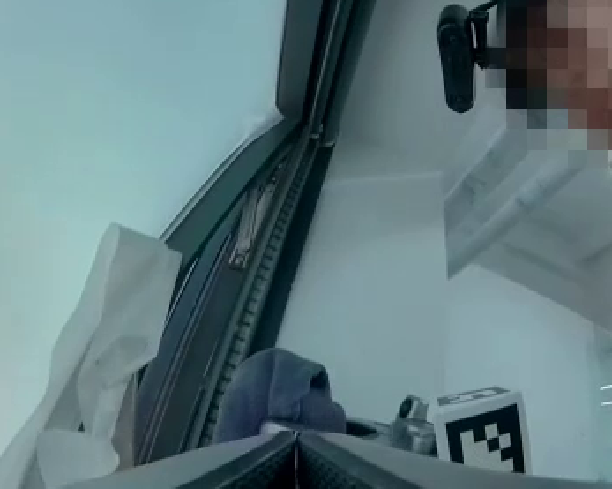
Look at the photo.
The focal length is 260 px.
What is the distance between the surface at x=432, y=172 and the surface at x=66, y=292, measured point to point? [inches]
27.0 inches
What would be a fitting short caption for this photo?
A gripper's view of soft, crumpled items beside a dark, ridged edge.
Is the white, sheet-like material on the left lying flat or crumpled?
It is crumpled, with visible folds.
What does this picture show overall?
Seen from a gripper, the picture shows a bluish-purple soft item and crumpled white material near a dark ridged edge, with a black-and-white marker cube, a pale background and a pixelated area at the top right.
